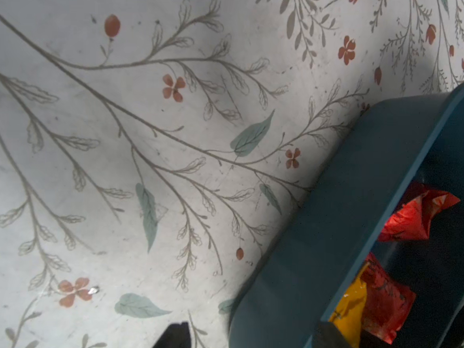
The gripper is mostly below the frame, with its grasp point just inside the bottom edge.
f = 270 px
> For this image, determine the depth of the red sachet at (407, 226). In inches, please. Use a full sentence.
The z-distance from the camera to the red sachet at (407, 226) is 8.1 inches.
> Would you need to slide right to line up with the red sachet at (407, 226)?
Yes
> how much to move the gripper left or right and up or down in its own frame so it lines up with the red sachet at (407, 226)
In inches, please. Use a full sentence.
The sideways and vertical offset from the gripper's axis to the red sachet at (407, 226) is 4.9 inches right and 1.2 inches down.
